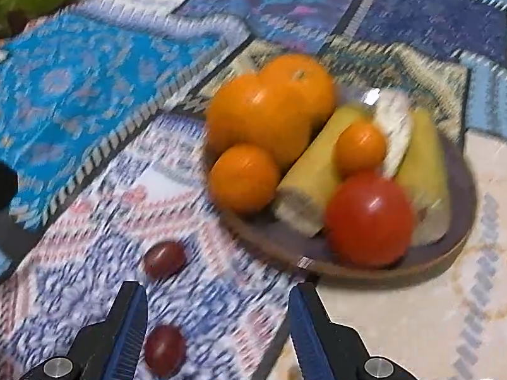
(1) Of the red tomato near column 368, row 218 and the orange near column 245, row 178, how many sit further right in the photo than the orange near column 245, row 178: one or none?
Solution: one
(2) Tallying items from right to left across the image, does the orange near column 245, row 178 get tallied before the red tomato near column 368, row 218?
Solution: no
